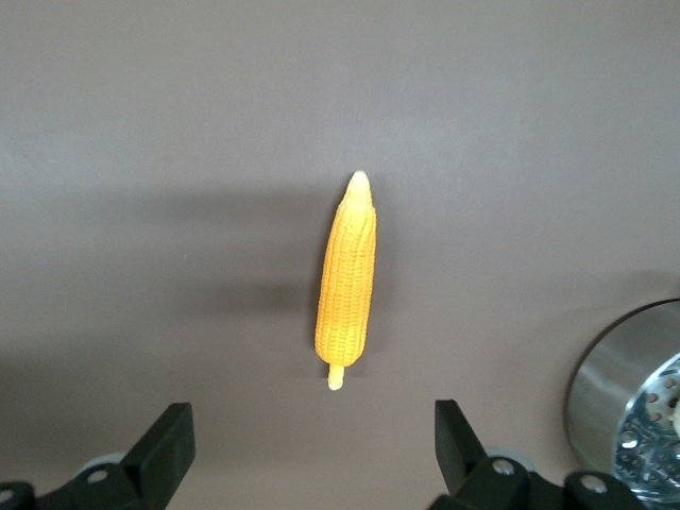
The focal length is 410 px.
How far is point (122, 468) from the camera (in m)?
0.109
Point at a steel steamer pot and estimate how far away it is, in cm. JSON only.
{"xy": [626, 394], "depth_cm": 35.6}
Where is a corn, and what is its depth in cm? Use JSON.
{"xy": [346, 282], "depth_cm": 37.2}
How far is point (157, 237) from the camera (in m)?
0.402
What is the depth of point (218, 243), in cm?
40.4
